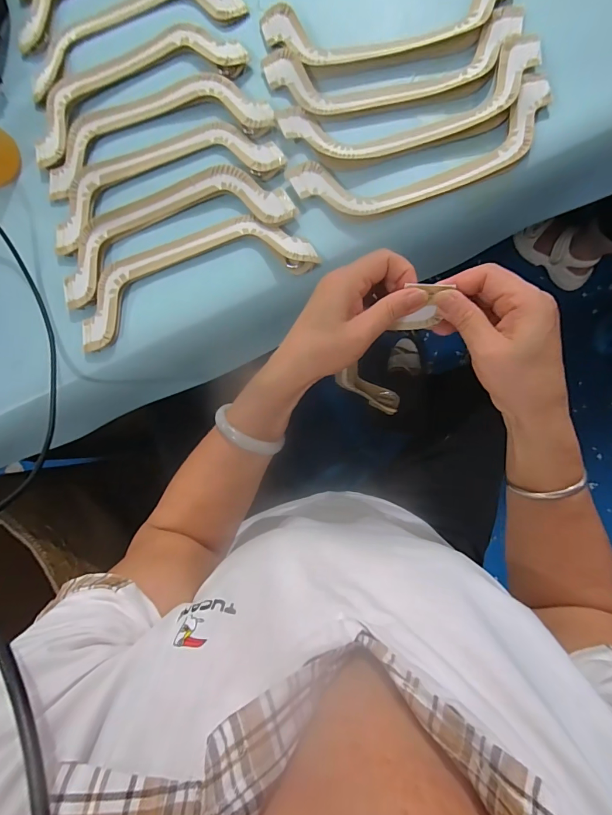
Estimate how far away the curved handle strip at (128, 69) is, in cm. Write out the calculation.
Edge pixels: (36, 153), (238, 44)
Actual span ≈ 26.2 cm
Apparent span = √((238 - 36)² + (153 - 44)²) = 230 px
Focal length ≈ 380 px
Depth = focal length × actual span / apparent span = 380 × 26.2 / 230 = 43.3 cm
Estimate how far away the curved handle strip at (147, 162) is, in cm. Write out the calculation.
Edge pixels: (56, 240), (281, 150)
Actual span ≈ 26.8 cm
Apparent span = √((281 - 56)² + (240 - 150)²) = 242 px
Depth = focal length × actual span / apparent span = 380 × 26.8 / 242 = 42.1 cm
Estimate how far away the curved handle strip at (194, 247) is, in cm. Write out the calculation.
Edge pixels: (82, 330), (309, 242)
Actual span ≈ 25.8 cm
Apparent span = √((309 - 82)² + (330 - 242)²) = 243 px
Depth = focal length × actual span / apparent span = 380 × 25.8 / 243 = 40.3 cm
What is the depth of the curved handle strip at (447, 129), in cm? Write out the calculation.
Edge pixels: (286, 135), (540, 55)
Actual span ≈ 27.1 cm
Apparent span = √((540 - 286)² + (135 - 55)²) = 266 px
Depth = focal length × actual span / apparent span = 380 × 27.1 / 266 = 38.7 cm
